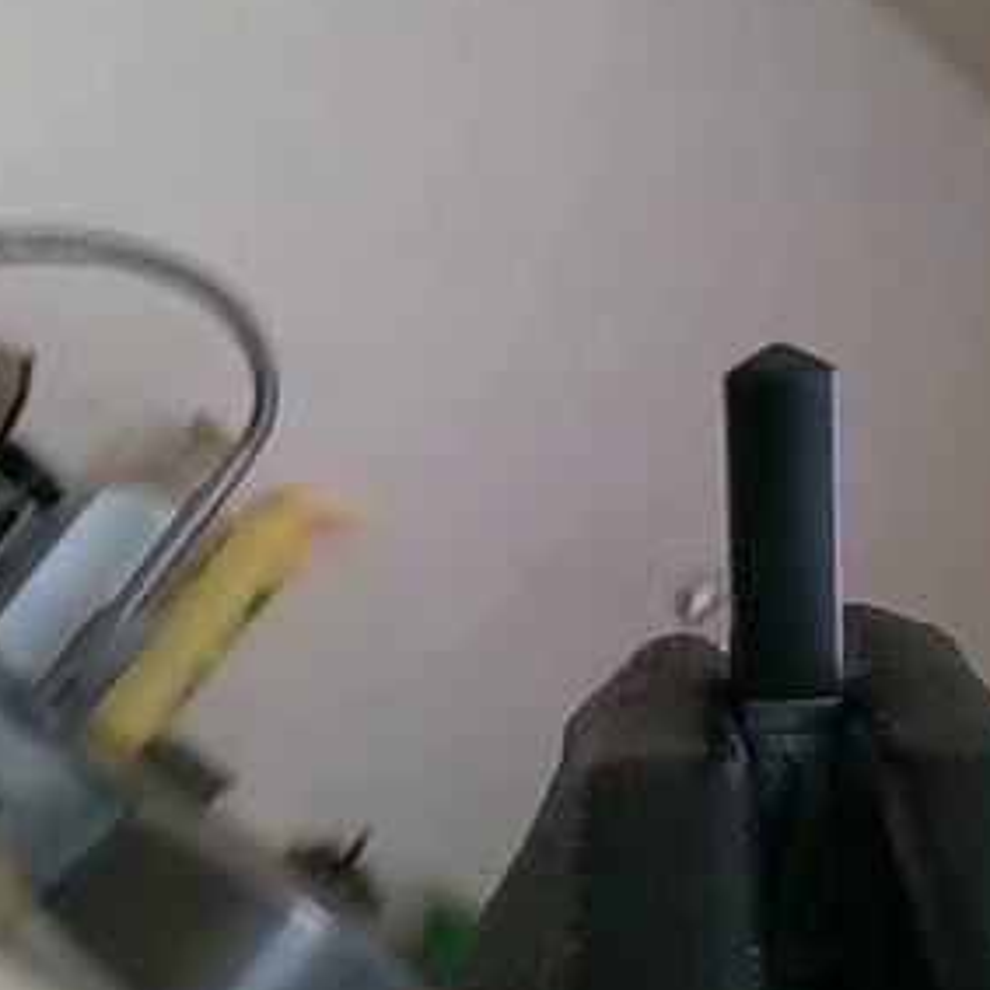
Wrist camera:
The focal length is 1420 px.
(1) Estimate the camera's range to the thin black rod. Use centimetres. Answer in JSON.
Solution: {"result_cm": 8.4}
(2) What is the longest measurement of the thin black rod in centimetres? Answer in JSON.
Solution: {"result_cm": 2.1}
